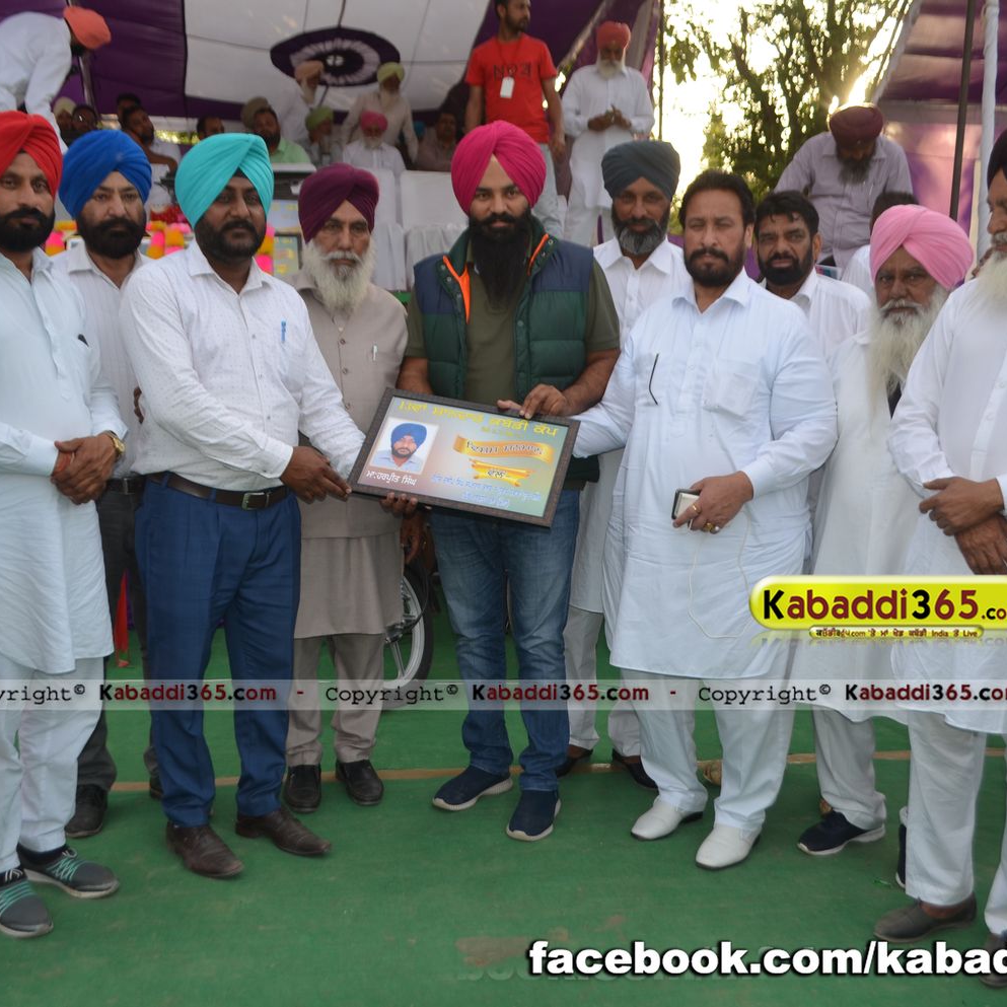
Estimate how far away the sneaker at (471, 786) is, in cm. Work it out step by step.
Edge pixels: (433, 806), (507, 772)
Real span across the view ≈ 24.0 cm
Span in the image = √((507 - 433)² + (806 - 772)²) = 81 px
Focal length ≈ 1140 px
Depth = focal length · real span / span in the image = 1140 · 24.0 / 81 = 337.8 cm
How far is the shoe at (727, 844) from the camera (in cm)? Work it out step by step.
Edge pixels: (699, 846), (754, 846)
Real span across the view ≈ 14.3 cm
Span in the image = 754 - 699 = 55 px
Depth = focal length · real span / span in the image = 1140 · 14.3 / 55 = 296.4 cm
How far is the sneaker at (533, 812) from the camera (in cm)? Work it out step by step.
Edge pixels: (511, 815), (557, 815)
Real span across the view ≈ 12.8 cm
Span in the image = 557 - 511 = 46 px
Depth = focal length · real span / span in the image = 1140 · 12.8 / 46 = 317.2 cm
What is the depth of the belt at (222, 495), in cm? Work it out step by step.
Edge pixels: (144, 478), (289, 495)
Real span across the view ≈ 36.5 cm
Span in the image = √((289 - 144)² + (495 - 478)²) = 146 px
Depth = focal length · real span / span in the image = 1140 · 36.5 / 146 = 285.0 cm
